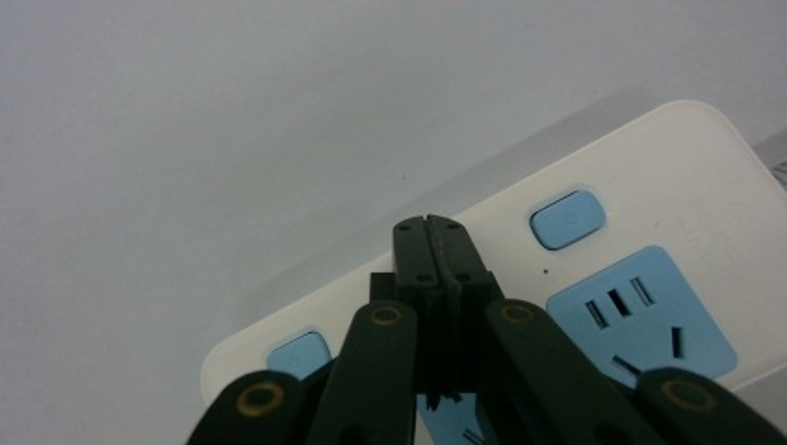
**Measuring sideways from the pale blue switch @ (572, 217), which edge of the frame, left or right, could a ruler reach only in the longest distance?
1) right
2) left**
2

**Would someone who claims the pale blue switch @ (572, 217) lies right of the image centre be mistaken?
1) no
2) yes**
1

